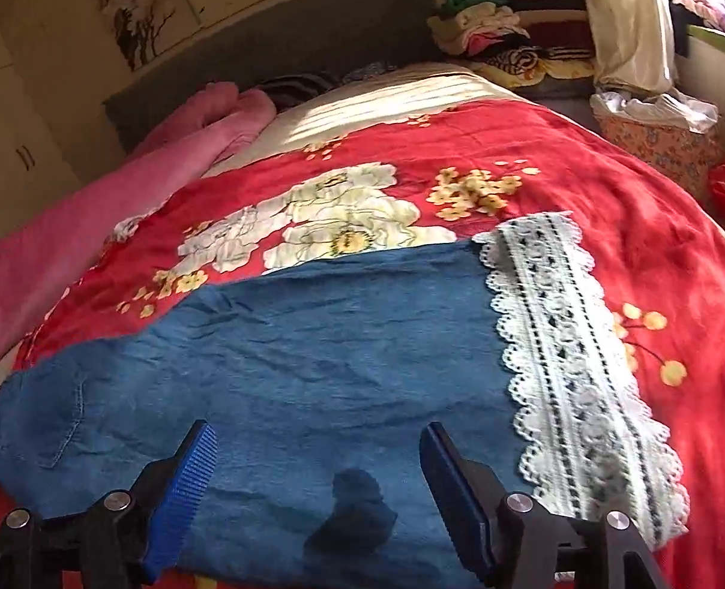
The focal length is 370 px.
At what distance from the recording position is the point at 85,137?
2086 mm

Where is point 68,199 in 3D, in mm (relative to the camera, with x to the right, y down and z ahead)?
(-683, -254, 652)

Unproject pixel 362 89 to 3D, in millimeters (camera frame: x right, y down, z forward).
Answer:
(20, -803, 1284)

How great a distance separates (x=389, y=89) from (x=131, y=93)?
185.9 centimetres

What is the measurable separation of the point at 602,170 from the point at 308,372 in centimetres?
31.6

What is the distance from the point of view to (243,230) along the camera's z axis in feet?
1.367

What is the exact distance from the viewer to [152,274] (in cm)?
41.0

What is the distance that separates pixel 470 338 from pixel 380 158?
36.2 centimetres

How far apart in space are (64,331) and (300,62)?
187.2cm

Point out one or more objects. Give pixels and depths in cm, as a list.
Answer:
- pants [291, 373]: 20.2 cm

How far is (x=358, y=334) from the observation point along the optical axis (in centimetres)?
21.1

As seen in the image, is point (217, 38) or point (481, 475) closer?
point (481, 475)

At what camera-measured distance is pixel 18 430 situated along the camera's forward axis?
19.7cm

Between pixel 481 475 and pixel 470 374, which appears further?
pixel 470 374

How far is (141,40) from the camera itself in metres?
1.712

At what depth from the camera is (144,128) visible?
1.930m

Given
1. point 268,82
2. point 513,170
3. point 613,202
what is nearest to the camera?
point 613,202

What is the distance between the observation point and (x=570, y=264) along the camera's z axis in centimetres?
19.6
